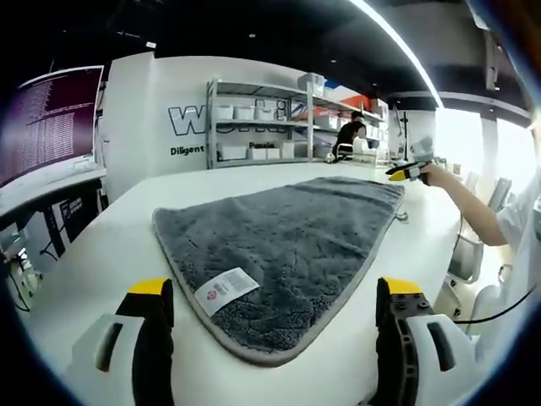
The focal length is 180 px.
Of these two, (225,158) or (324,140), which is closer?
(225,158)

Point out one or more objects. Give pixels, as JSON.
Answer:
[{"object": "white table", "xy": [110, 254]}]

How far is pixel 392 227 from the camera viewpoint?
0.276 metres

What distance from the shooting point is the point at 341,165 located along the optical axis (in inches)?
51.65

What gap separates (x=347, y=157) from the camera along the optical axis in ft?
5.024

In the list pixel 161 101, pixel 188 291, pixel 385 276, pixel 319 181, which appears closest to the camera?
pixel 188 291

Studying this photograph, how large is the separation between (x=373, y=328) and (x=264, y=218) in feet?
0.789

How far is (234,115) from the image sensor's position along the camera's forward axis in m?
2.322

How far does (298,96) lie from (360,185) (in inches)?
111.68

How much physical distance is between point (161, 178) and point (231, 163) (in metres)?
1.551

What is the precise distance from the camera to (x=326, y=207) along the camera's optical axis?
0.361m

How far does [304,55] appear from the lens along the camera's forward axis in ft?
8.176

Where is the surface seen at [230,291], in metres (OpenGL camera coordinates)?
(-0.037, -0.076, -0.136)

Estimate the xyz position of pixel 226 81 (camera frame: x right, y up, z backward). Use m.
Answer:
(-0.613, 1.592, -1.914)

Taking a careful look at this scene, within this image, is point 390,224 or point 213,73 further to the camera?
point 213,73

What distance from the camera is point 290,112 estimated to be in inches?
121.49

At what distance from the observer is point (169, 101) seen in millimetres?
2073

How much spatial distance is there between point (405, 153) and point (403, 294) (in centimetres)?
249.4
